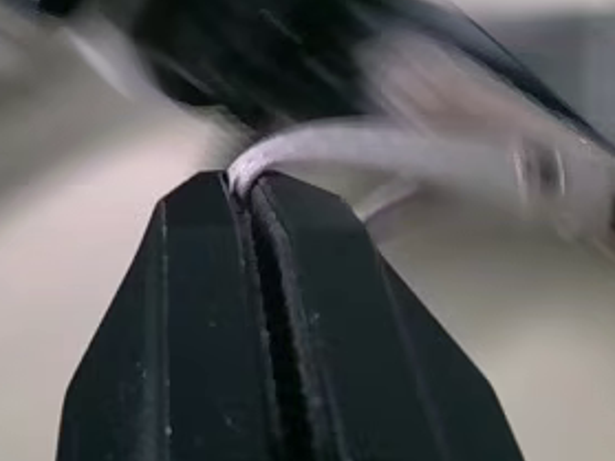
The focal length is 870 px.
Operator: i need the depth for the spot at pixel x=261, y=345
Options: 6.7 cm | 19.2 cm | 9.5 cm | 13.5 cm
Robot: 6.7 cm
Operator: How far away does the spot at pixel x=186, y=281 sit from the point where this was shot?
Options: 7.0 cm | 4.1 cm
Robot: 7.0 cm
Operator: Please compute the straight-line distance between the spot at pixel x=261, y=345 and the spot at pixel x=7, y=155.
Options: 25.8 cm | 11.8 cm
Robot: 25.8 cm
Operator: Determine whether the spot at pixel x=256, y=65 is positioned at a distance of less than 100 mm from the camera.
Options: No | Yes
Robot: No
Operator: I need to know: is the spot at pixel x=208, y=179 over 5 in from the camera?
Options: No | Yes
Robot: No
